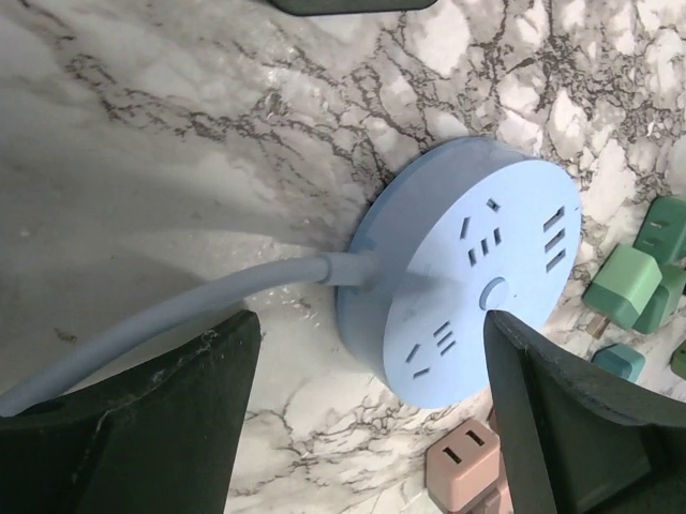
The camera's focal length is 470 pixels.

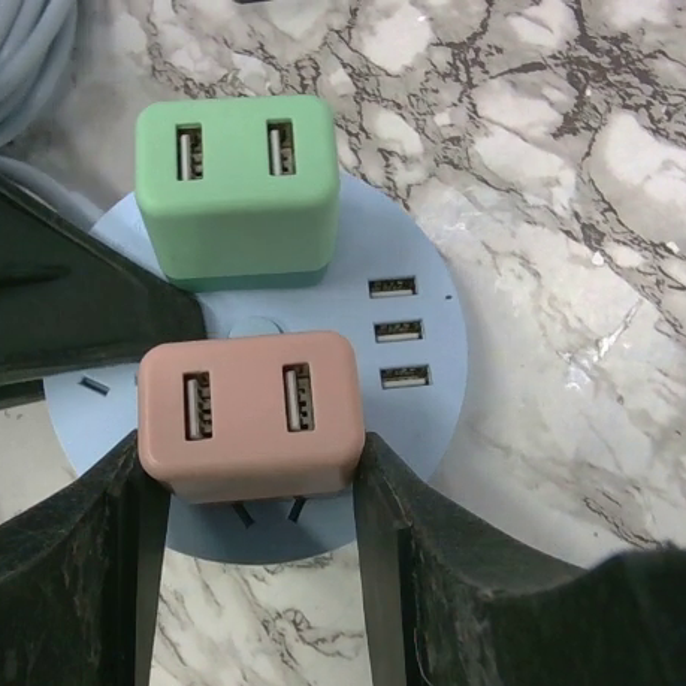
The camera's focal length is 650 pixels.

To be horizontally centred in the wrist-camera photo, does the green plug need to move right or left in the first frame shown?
Left.
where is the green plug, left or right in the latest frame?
Left.
